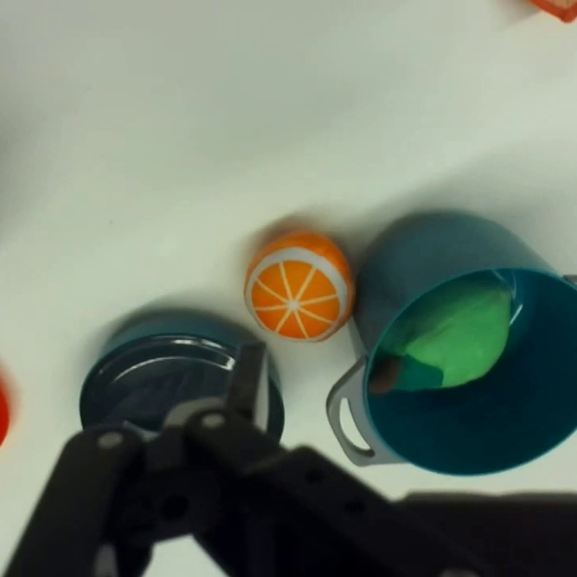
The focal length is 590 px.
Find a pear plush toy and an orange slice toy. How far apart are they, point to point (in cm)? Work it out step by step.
Pear plush toy: pixel (466, 332), depth ≈ 28.0 cm
Orange slice toy: pixel (298, 297), depth ≈ 27.7 cm
Offset across the image ≈ 8.1 cm
Depth offset = 28.0 − 27.7 = 0.3 cm
Total distance = √(offset across the image² + depth offset²) = √(8.1² + 0.3²) = 8.1 cm
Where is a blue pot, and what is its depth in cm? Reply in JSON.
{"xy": [441, 241], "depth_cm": 27.9}
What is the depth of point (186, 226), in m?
0.309
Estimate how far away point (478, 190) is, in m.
0.311
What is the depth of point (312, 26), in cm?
27.0
